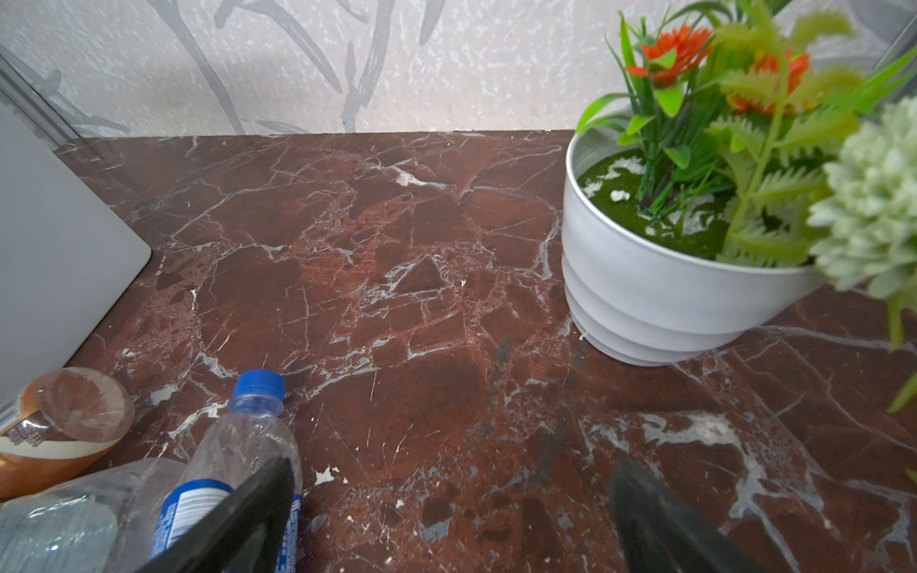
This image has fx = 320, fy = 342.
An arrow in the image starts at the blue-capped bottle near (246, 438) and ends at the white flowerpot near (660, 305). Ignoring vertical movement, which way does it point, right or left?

right

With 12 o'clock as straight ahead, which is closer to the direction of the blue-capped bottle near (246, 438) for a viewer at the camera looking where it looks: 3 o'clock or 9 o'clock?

9 o'clock

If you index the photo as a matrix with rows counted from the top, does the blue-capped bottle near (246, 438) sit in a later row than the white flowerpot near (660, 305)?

yes

